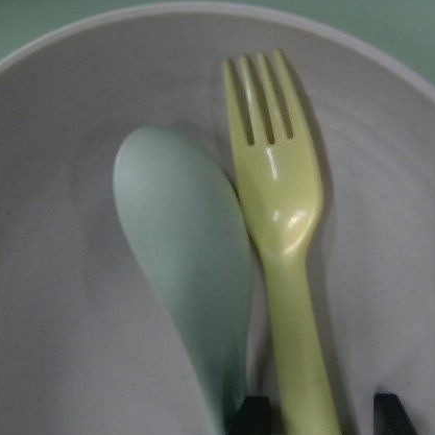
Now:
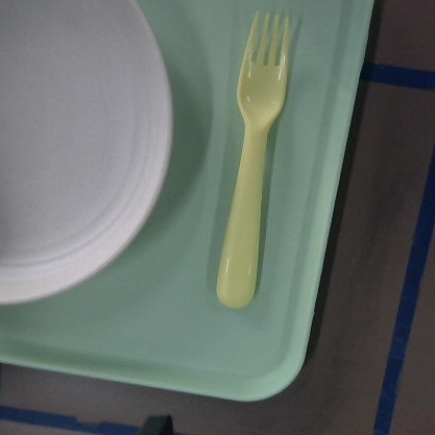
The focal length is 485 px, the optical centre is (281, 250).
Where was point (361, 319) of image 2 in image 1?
out of view
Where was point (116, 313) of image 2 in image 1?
out of view
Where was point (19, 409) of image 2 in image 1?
out of view
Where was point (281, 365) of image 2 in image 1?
out of view
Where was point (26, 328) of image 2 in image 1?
out of view
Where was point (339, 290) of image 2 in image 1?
out of view
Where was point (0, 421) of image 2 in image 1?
out of view
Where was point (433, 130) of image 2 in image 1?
out of view
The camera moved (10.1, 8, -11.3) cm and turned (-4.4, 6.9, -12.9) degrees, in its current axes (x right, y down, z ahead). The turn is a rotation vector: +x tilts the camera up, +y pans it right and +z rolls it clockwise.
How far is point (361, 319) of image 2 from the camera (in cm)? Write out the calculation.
In image 1: out of view, so can't triangulate
Estimated depth ≈ 28.5 cm
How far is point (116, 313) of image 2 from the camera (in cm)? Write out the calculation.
In image 1: out of view, so can't triangulate
Estimated depth ≈ 28.6 cm
